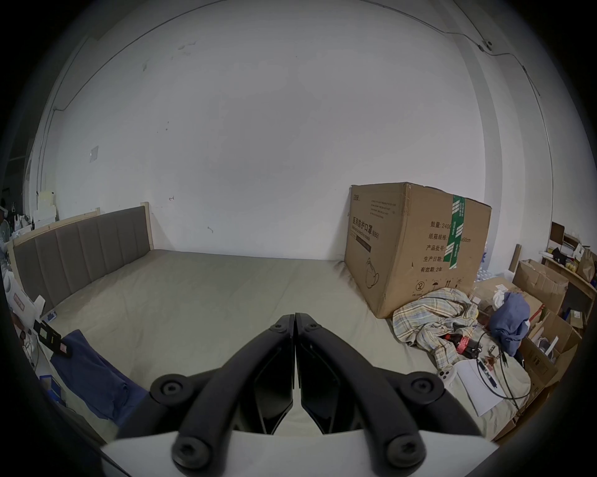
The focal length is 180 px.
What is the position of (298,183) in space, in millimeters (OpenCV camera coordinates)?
(0, -340, 1045)

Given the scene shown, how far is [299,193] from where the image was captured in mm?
1062

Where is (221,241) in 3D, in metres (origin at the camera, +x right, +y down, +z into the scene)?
(-0.527, 0.019, 1.141)

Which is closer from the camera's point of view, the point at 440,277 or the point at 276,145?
the point at 440,277

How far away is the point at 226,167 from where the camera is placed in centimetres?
101.3

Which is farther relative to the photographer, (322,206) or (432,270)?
(322,206)

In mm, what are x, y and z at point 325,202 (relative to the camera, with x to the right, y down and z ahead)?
(168, -227, 1077)

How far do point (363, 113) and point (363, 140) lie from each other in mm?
194

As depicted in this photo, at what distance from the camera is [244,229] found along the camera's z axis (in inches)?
44.08

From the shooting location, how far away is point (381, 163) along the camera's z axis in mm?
1002

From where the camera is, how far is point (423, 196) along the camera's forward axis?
1.512ft

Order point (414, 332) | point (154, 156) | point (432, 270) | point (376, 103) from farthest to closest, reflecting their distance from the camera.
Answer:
point (154, 156) → point (376, 103) → point (432, 270) → point (414, 332)

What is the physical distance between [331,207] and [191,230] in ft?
3.229

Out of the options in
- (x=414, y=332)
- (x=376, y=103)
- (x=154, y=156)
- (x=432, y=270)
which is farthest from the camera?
(x=154, y=156)

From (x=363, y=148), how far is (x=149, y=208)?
5.362 feet

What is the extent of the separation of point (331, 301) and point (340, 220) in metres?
0.575

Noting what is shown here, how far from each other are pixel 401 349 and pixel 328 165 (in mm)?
1004

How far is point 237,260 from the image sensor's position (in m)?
1.044

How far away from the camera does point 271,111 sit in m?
0.916

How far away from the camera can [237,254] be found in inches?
46.14

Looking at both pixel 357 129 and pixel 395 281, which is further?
pixel 357 129

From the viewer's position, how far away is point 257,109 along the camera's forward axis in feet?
2.986

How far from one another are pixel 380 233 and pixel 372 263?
0.136 metres
